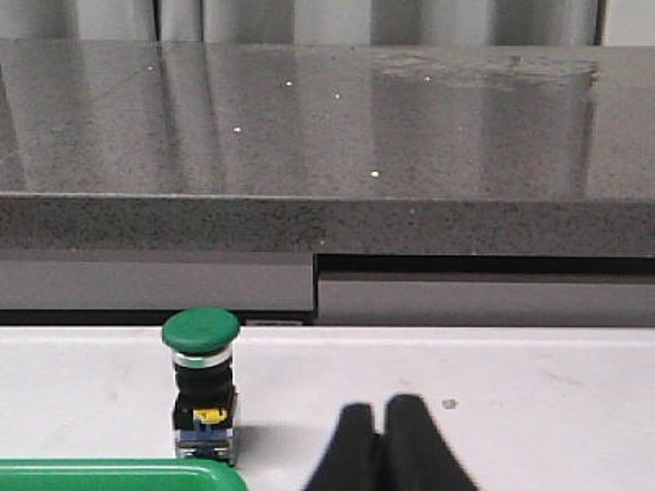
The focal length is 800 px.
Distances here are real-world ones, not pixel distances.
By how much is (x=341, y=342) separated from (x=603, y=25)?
743 millimetres

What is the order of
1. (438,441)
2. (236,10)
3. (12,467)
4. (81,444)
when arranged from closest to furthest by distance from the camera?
(438,441) < (12,467) < (81,444) < (236,10)

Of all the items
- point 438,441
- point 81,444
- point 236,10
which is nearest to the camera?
point 438,441

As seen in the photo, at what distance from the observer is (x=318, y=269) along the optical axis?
559 mm

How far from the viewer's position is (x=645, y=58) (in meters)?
1.001

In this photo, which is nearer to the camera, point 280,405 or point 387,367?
point 280,405

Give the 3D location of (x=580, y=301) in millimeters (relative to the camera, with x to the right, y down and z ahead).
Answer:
(176, 39, 554)

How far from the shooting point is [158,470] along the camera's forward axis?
1.265 feet

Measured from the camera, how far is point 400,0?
1.094 meters

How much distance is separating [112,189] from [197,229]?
0.204ft

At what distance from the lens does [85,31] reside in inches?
43.78

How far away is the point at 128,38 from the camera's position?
3.581 ft

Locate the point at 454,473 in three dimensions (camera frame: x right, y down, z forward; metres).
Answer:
(0.014, 0.026, 0.090)

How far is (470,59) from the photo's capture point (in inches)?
39.19

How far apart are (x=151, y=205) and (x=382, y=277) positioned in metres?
0.161

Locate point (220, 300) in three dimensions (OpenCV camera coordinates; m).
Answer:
(-0.074, 0.038, 0.567)

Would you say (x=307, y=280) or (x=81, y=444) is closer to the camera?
(x=81, y=444)

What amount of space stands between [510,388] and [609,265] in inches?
5.01

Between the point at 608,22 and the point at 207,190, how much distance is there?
75.0 cm

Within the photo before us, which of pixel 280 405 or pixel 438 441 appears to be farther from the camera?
pixel 280 405

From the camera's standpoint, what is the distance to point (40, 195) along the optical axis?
52.9cm

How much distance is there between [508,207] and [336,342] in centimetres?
14.6

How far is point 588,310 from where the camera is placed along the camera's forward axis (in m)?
0.557
